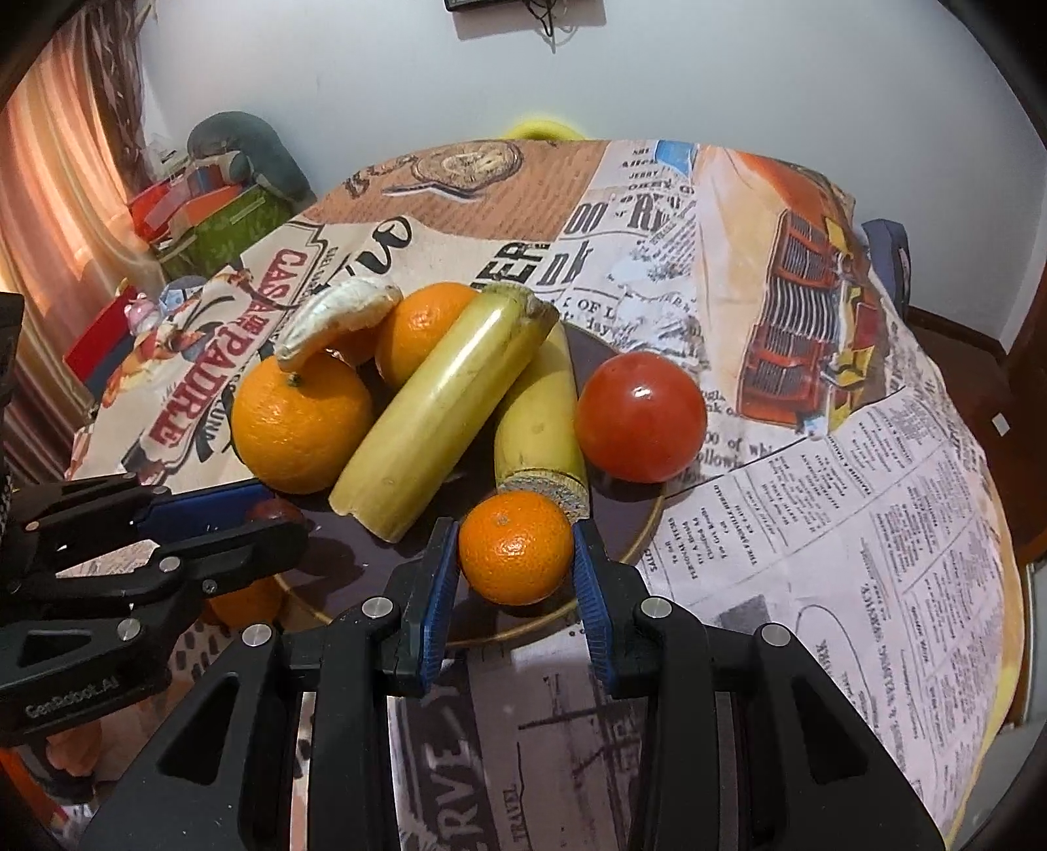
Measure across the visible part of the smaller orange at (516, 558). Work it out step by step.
True span ≈ 3.2 cm
Edge pixels: (510, 492), (521, 605)
Span in pixels = √((521 − 510)² + (605 − 492)²) = 114 px
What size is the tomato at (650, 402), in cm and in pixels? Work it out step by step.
True span ≈ 4.5 cm
Edge pixels: (608, 473), (674, 364)
Span in pixels = √((674 − 608)² + (473 − 364)²) = 127 px
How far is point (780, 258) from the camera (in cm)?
22.8
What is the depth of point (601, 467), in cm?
14.4
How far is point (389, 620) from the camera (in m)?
0.073
